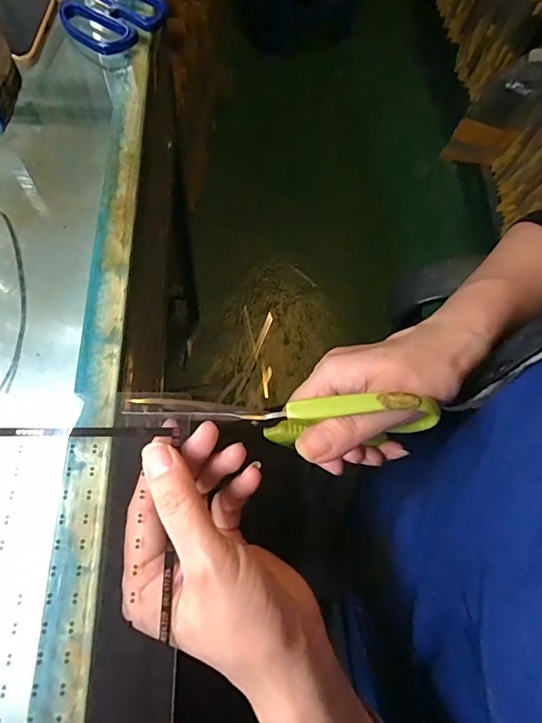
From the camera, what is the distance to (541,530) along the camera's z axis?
21.0cm

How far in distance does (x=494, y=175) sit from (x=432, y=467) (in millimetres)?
1025

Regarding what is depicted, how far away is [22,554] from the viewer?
0.693 ft

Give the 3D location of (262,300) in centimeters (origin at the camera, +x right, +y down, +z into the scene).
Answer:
(-2.5, -16.1, 111.9)

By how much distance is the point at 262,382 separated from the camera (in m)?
1.066

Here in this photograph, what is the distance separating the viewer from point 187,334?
1.050m

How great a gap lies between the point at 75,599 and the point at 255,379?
859 millimetres

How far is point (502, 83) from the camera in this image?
88.9 cm

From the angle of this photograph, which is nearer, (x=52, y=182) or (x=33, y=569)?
(x=33, y=569)

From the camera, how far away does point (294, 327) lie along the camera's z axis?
1.113 meters

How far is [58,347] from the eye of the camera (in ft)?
1.339

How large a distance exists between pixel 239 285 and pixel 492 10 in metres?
0.916

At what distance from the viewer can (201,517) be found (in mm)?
208

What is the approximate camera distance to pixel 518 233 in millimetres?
333

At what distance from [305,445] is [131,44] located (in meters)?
0.330

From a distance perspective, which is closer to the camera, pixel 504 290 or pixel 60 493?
pixel 60 493

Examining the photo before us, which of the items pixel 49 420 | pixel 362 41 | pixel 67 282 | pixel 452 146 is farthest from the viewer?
pixel 362 41

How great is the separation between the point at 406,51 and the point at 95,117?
116.4 cm

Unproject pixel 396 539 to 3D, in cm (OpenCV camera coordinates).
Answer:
(8.6, 12.1, 34.1)

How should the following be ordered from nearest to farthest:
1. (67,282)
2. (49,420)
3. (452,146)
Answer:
(49,420) → (67,282) → (452,146)

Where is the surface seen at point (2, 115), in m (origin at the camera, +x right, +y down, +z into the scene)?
(-0.176, -0.161, 0.266)

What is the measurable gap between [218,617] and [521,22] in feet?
4.293

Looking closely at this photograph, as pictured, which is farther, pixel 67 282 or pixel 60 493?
pixel 67 282
